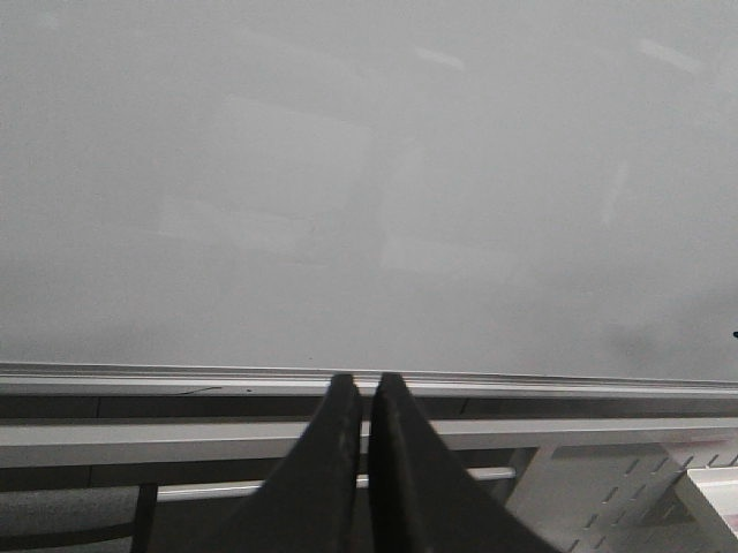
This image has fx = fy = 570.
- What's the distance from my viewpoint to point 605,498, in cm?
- 58.3 cm
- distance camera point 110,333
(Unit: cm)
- 30.5 cm
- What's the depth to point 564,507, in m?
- 0.567 m
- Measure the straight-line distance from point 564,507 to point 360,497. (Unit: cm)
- 55.4 cm
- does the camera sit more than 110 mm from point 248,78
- yep
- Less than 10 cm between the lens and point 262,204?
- nope
